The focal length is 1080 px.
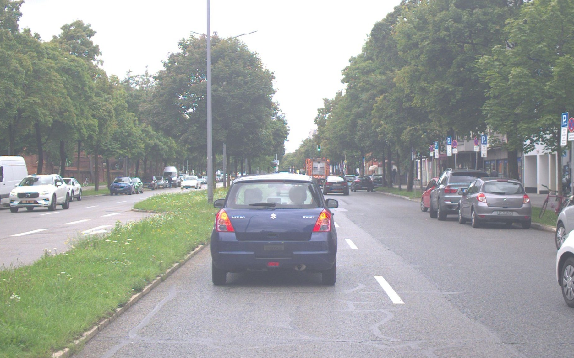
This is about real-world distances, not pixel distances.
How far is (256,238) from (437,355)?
4778 millimetres

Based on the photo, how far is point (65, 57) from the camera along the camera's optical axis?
239 feet

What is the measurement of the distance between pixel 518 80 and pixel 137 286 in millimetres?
23660

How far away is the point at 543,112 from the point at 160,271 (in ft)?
74.9

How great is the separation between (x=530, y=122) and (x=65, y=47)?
45659 millimetres

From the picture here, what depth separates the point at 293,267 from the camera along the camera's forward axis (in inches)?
531

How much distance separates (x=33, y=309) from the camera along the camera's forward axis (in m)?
9.81

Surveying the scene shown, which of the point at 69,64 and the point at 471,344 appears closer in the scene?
the point at 471,344

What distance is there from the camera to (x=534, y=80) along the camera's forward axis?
32.4 m

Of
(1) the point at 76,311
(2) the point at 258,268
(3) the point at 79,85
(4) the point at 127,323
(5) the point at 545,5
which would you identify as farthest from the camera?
(3) the point at 79,85

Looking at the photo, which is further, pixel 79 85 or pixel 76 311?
pixel 79 85

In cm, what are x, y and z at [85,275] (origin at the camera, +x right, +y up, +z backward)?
(-245, -116, -1310)

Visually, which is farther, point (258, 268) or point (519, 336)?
point (258, 268)

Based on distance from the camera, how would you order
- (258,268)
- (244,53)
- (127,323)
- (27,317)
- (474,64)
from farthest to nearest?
(244,53) > (474,64) > (258,268) > (127,323) > (27,317)

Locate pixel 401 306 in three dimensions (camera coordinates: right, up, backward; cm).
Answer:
(132, -146, -1234)

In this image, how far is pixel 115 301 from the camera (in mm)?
11367

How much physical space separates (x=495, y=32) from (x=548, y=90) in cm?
572

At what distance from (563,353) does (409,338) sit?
1.43 metres

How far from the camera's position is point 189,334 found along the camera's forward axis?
1014cm

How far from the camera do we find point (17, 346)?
26.9ft

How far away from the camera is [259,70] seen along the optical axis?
57.6 metres

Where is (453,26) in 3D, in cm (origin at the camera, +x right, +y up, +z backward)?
(603, 550, -3901)

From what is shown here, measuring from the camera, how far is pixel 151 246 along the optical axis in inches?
686
